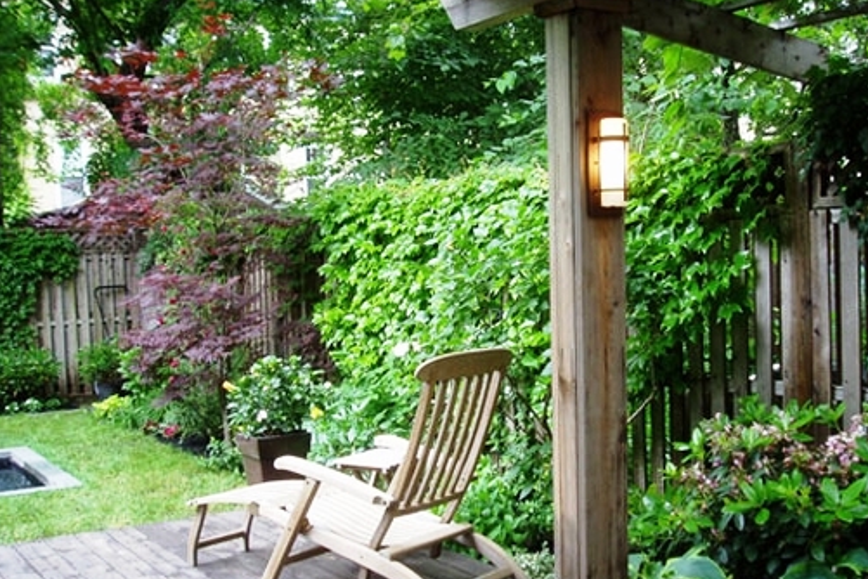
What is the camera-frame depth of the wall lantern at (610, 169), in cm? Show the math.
Edges: (607, 115), (607, 212)
True size parallel to the image plane ~ 30.5 cm
Apparent size = 212 - 115 = 97 px
Focal length ~ 1020 px
Distance from the camera = focal length * true size / apparent size = 1020 * 30.5 / 97 = 320.7 cm
